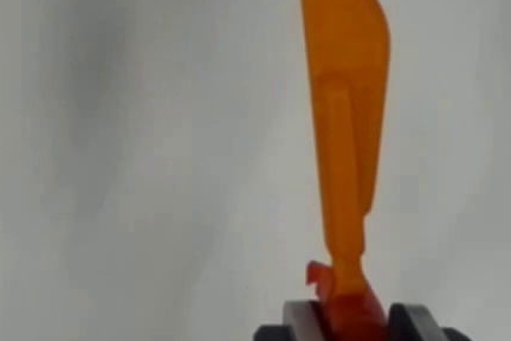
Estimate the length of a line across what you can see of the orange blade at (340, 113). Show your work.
Physical size ≈ 1.4 cm
Opposite edges: (313, 116), (383, 110)
Apparent size = √((383 - 313)² + (116 - 110)²) = 70 px
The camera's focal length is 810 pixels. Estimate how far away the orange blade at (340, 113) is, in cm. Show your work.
Distance from the camera = focal length · physical size / apparent size = 810 · 1.4 / 70 = 16.2 cm
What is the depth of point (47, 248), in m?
0.211
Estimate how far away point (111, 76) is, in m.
0.193
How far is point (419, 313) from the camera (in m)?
0.156
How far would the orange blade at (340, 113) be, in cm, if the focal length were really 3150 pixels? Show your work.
Distance from the camera = focal length · physical size / apparent size = 3150 · 1.4 / 70 = 63.0 cm
